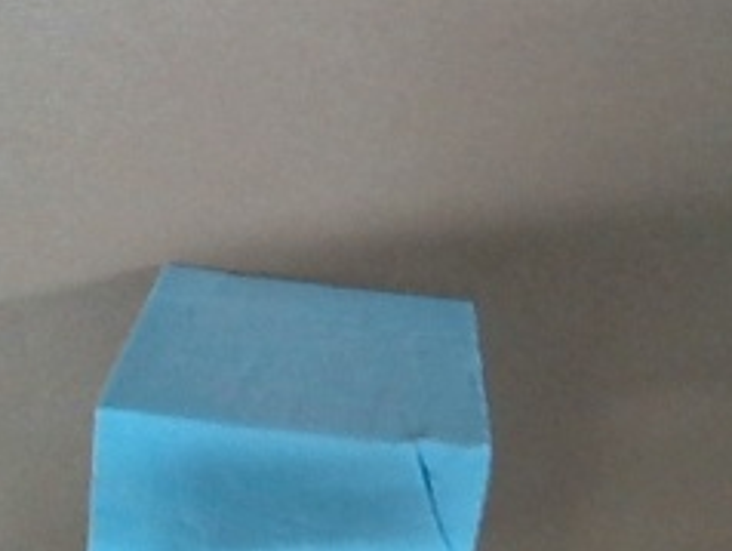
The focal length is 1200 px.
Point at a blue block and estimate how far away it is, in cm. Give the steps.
Position in the image: (290, 432)
Edge pixels: (94, 485), (479, 533)
Apparent size = sqrt((479 - 94)**2 + (533 - 485)**2) = 388 px
True size ~ 6.0 cm
Distance = focal length * true size / apparent size = 1200 * 6.0 / 388 = 18.6 cm
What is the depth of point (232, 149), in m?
0.226
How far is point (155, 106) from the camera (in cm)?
22.3
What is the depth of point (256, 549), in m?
0.187
